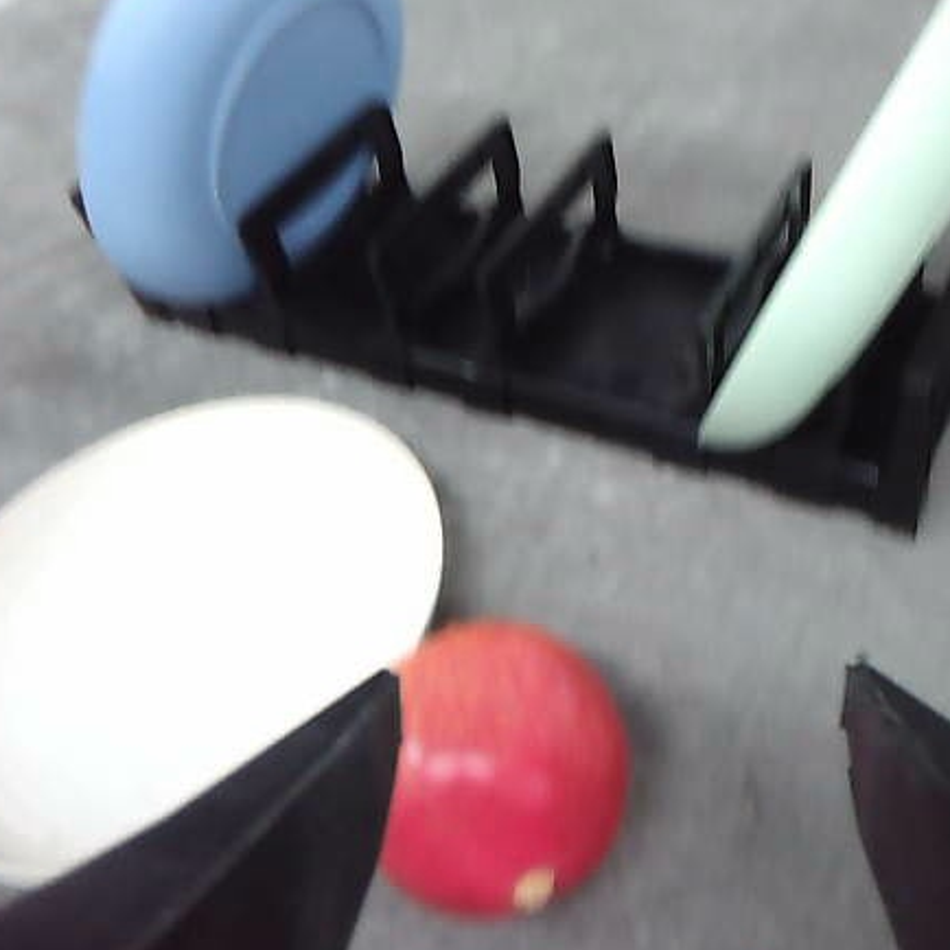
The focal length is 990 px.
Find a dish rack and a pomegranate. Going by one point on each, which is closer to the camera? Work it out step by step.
Dish rack: pixel (620, 325), depth ≈ 44.7 cm
Pomegranate: pixel (500, 767), depth ≈ 25.2 cm
Depths: 25.2 < 44.7
Answer: pomegranate
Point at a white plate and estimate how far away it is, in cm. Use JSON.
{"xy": [165, 598], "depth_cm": 39.1}
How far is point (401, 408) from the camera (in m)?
0.44
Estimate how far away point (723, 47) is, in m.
0.60
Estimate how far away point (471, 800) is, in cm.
25.0
